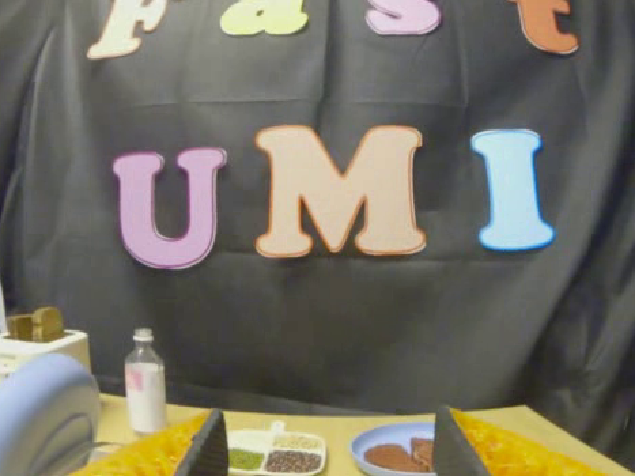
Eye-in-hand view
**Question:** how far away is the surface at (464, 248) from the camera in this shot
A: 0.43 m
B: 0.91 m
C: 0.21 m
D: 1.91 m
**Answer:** B

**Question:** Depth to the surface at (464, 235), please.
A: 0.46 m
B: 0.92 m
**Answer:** B

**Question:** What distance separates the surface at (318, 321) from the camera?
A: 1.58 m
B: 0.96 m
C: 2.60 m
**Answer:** B

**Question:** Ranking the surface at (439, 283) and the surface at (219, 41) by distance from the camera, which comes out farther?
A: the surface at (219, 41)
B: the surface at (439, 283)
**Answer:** A

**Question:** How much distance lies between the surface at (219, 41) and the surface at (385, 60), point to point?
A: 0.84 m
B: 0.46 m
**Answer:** B

